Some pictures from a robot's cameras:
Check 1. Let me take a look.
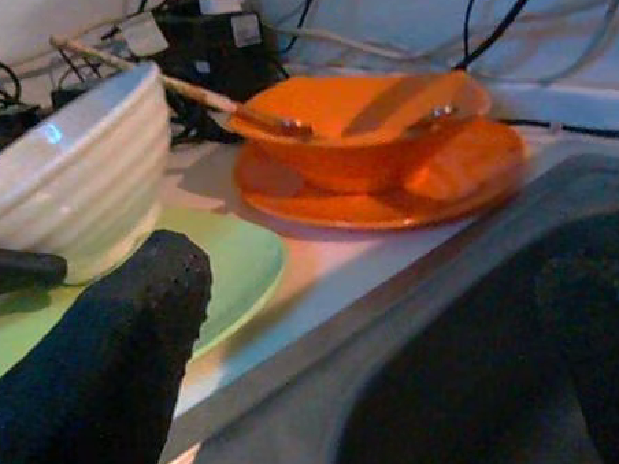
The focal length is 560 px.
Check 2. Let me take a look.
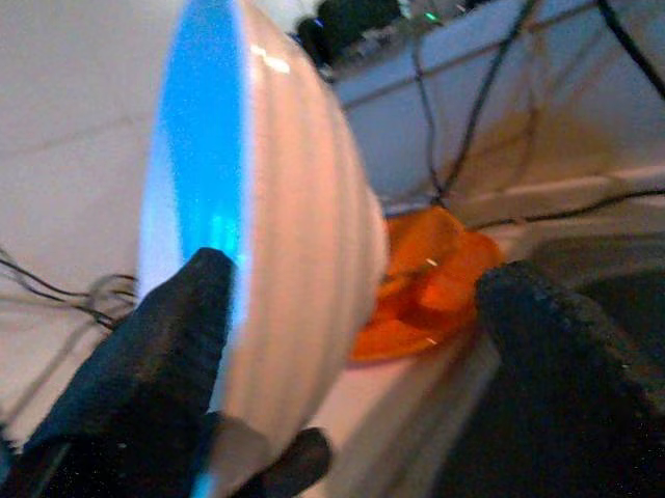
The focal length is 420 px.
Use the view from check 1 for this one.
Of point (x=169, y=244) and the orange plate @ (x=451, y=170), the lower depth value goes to point (x=169, y=244).
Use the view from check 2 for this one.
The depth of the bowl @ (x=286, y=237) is 0.07 meters.
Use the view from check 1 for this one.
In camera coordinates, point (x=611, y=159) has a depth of 0.39 meters.
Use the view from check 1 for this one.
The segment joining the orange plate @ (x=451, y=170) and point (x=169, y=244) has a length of 0.32 meters.
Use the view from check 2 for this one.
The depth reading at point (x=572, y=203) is 0.44 meters.
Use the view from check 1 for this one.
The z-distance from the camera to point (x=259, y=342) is 0.25 meters.
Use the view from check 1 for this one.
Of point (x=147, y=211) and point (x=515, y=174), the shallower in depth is point (x=147, y=211).
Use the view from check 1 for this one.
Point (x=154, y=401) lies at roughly 0.07 meters from the camera.
